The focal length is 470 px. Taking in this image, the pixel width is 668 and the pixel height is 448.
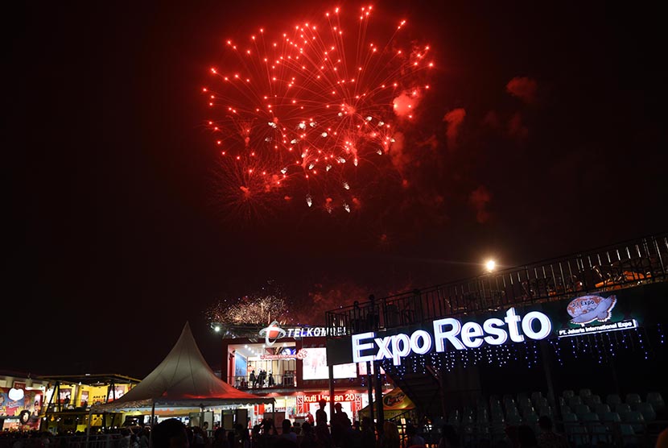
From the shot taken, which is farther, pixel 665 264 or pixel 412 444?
pixel 665 264

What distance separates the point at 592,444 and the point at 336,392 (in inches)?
887

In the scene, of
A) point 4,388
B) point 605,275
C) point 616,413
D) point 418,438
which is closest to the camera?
point 418,438

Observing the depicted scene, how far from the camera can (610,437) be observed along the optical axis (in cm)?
1034

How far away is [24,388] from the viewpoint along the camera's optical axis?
106ft

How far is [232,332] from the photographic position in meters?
32.7

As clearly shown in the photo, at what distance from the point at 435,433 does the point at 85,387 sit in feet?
112

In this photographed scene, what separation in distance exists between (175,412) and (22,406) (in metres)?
19.8

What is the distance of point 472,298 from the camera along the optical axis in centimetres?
1398

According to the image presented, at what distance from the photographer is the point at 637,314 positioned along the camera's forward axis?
1052cm

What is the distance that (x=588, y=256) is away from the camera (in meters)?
12.0

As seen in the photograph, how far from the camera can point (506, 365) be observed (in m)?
15.1

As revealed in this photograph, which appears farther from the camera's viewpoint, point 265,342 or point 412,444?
point 265,342

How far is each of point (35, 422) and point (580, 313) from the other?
35065 millimetres

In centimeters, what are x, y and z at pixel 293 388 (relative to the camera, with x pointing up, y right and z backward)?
(-1063, -262, -3025)

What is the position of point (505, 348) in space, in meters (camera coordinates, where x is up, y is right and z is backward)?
(-3.48, 4.78, -13.09)

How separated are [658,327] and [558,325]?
2313 mm

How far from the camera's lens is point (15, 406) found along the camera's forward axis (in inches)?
1225

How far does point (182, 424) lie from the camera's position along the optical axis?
4297mm

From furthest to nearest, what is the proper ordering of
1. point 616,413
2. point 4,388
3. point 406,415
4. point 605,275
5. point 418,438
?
1. point 4,388
2. point 406,415
3. point 605,275
4. point 616,413
5. point 418,438

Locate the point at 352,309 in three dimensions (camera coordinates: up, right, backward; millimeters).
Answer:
(-3008, 635, -16438)

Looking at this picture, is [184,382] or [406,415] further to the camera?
[406,415]

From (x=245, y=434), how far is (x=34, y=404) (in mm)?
29527
